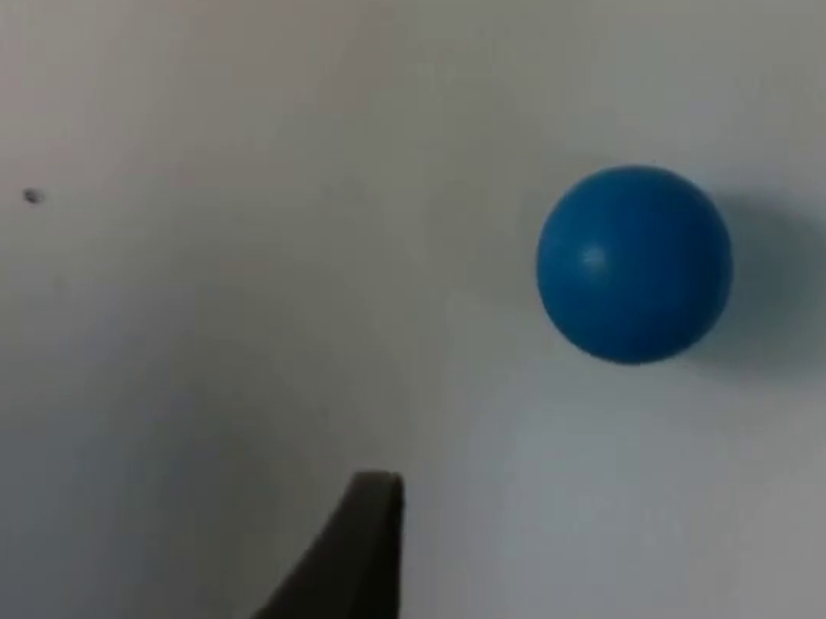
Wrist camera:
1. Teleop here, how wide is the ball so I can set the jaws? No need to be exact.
4 cm
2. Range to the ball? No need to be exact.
21 cm
